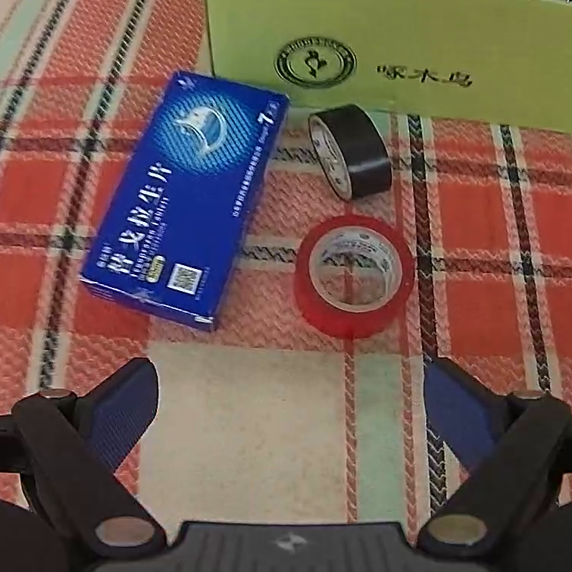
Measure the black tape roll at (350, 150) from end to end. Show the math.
Real size ≈ 4.0 cm
Opposite edges: (337, 108), (366, 196)
Size in the image = √((366 − 337)² + (196 − 108)²) = 93 px
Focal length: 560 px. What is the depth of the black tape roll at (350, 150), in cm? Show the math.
Depth = focal length × real size ÷ size in the image = 560 × 4.0 ÷ 93 = 24.1 cm
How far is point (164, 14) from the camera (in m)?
0.297
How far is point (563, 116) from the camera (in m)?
0.264
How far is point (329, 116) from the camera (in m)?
0.239
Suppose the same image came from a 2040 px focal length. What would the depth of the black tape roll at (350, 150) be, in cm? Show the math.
Depth = focal length × real size ÷ size in the image = 2040 × 4.0 ÷ 93 = 87.7 cm
